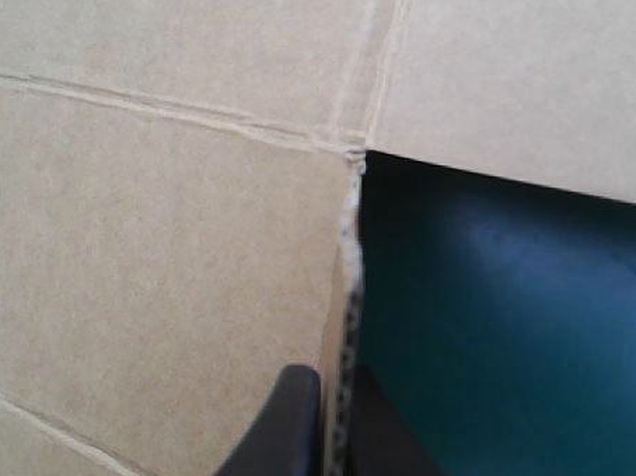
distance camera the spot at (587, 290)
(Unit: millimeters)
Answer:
184 mm
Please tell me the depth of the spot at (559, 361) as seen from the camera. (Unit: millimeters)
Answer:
184 mm
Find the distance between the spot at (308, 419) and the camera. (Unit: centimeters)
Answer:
9.8 cm
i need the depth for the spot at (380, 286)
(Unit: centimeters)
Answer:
20.3 cm
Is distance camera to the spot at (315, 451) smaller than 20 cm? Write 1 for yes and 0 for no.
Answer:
1
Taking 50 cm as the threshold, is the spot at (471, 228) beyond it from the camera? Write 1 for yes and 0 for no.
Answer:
0
